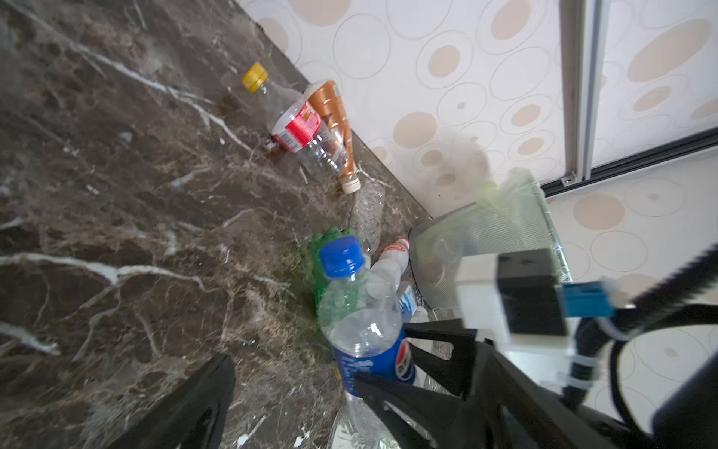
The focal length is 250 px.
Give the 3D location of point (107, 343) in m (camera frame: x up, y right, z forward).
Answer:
(-0.072, -0.160, 0.161)

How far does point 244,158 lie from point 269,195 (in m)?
0.048

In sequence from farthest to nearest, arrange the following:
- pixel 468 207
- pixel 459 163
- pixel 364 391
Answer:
pixel 459 163 > pixel 468 207 > pixel 364 391

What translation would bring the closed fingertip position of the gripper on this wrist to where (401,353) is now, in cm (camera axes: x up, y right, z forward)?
(-3.6, 3.3, 8.9)

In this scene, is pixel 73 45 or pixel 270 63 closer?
pixel 73 45

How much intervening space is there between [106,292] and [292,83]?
0.361m

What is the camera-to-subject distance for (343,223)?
41.7 centimetres

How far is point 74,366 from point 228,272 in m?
0.107

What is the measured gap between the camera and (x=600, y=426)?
0.139 metres

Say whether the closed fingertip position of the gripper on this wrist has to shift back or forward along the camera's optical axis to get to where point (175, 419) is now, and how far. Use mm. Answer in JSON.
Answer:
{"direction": "back", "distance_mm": 28}

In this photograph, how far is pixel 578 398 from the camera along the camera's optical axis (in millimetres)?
140

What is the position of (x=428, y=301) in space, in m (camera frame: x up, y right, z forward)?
(-0.174, 0.174, 0.605)

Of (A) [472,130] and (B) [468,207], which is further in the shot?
(A) [472,130]

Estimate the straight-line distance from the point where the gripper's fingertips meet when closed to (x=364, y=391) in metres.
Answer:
0.103

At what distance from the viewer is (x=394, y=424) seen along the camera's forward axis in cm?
17.0

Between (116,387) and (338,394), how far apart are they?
0.221m

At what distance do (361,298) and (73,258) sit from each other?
187 mm

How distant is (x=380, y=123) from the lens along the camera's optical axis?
592 mm

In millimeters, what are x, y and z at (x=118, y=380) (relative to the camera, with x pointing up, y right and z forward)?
(-94, -153, 161)

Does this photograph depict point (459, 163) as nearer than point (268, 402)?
No

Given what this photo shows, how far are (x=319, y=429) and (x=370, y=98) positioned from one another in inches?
21.09

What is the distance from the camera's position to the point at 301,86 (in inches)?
16.91

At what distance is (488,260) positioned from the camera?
0.445 ft

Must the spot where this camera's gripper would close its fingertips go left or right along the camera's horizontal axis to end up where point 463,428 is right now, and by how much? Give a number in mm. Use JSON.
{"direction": "right", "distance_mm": 58}

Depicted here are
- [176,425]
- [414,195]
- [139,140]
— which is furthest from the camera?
[414,195]

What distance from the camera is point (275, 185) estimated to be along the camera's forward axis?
0.318 m

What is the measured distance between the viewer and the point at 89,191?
174 mm
